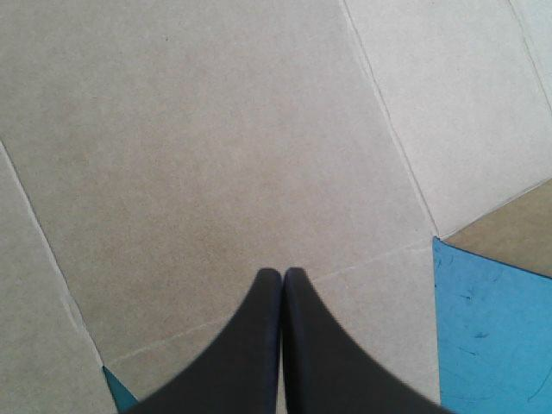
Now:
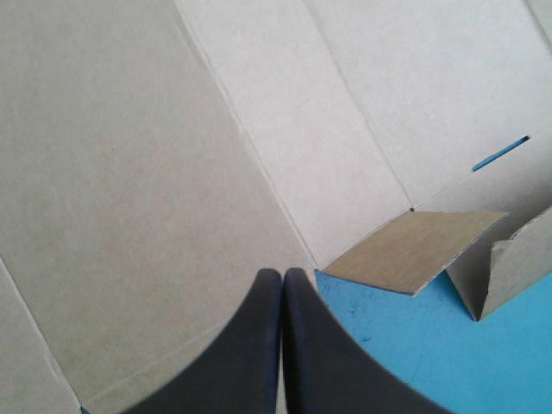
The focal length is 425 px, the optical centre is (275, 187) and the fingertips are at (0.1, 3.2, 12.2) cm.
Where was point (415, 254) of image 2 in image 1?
out of view
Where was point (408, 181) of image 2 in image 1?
out of view
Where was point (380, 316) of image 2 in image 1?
[506, 308]
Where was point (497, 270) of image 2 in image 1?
out of view
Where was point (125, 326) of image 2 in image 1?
[168, 275]
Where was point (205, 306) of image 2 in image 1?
[274, 265]
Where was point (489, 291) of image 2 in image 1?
out of view
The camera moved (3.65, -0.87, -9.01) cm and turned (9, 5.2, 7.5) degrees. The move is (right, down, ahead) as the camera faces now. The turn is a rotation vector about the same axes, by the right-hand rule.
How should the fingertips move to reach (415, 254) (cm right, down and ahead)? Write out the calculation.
Same point in image 1: out of view, so can't triangulate
Depth ≈ 26.2 cm
Right of the camera = (x − centre x) × depth / focal length = (415 − 275) × 26.2 / 425 = 8.6 cm
Down from the camera = (y − centre y) × depth / focal length = (254 − 187) × 26.2 / 425 = 4.1 cm
From the fingertips = (right, down, depth) − fingertips = (8.6, 4.1, 26.2) − (0.1, 3.2, 12.2) = (8.5, 0.9, 14.0) cm
Would the fingertips close on that exact spot? no
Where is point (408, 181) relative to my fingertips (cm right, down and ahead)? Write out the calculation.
Same point in image 1: out of view, so can't triangulate
Depth ≈ 34.1 cm
Right of the camera = (x − centre x) × depth / focal length = (408 − 275) × 34.1 / 425 = 10.7 cm
Down from the camera = (y − centre y) × depth / focal length = (181 − 187) × 34.1 / 425 = -0.5 cm
From the fingertips = (right, down, depth) − fingertips = (10.7, -0.5, 34.1) − (0.1, 3.2, 12.2) = (10.6, -3.7, 21.9) cm
Would the fingertips close on that exact spot? no
